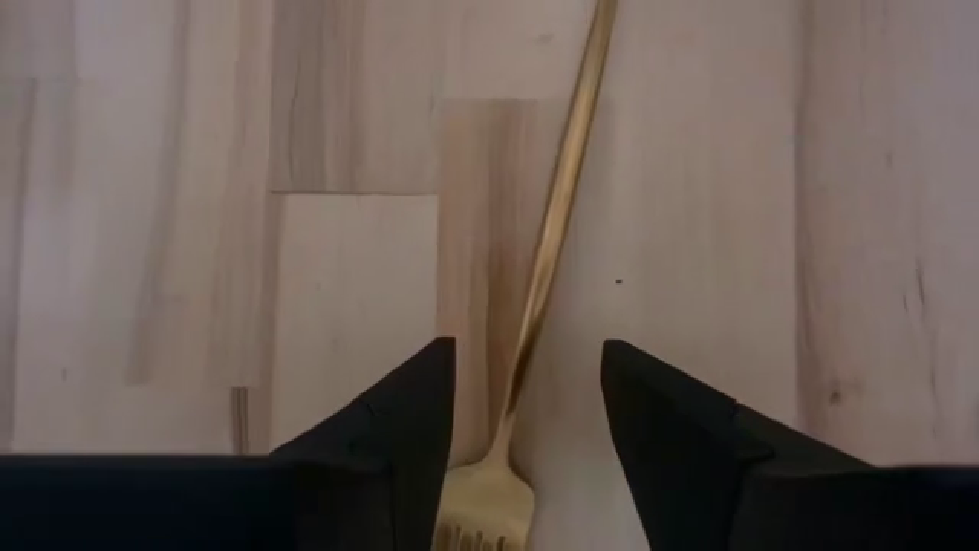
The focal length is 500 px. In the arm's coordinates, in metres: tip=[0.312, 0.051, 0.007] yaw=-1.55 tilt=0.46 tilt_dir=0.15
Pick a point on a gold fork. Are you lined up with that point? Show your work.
Gold fork: pixel (539, 306)
Where the gripper would land: (537, 361)
Error right in the image ≈ 0.001 m
Error up in the image ≈ 0.015 m
Image right, in the arm's axes = (cos(yaw), sin(yaw)) = (cos(-1.55), sin(-1.55)) = (0.021, -1.000)
Image up, in the arm's axes = (-sin(yaw), cos(yaw)) = (1.000, 0.021)
Move = error right * image right + error up * image up = 0.001 * (0.021, -1.000) + 0.015 * (1.000, 0.021) = (0.015, -0.001) m
Target = tip + move = (0.312, 0.051) + (0.015, -0.001) = (0.327, 0.050) m
Distance to move = sqrt(0.015^2 + (-0.001)^2) = 0.015 m
Lined up (within 0.02 m)? 0.015 < 0.02, so yes
